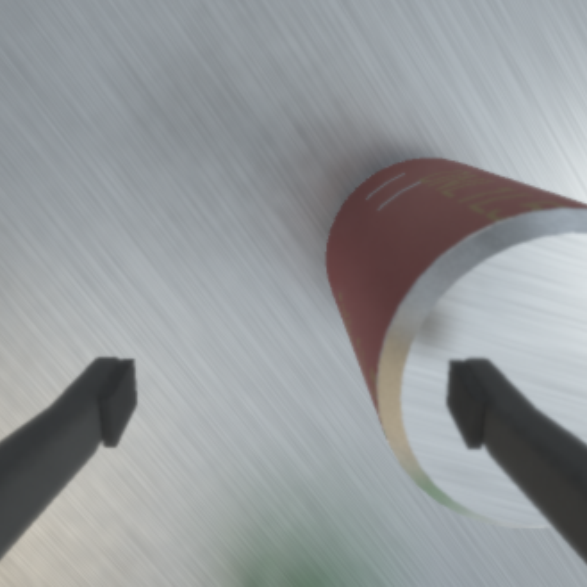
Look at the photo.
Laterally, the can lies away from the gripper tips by 2 inches to the right.
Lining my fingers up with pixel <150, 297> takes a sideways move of 2 inches to the left.
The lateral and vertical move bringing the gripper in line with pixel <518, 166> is 3 inches to the right and 1 inch up.
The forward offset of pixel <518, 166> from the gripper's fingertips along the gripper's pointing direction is 5 inches.
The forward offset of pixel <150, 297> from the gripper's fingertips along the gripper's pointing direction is 5 inches.
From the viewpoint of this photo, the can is 5 inches away.
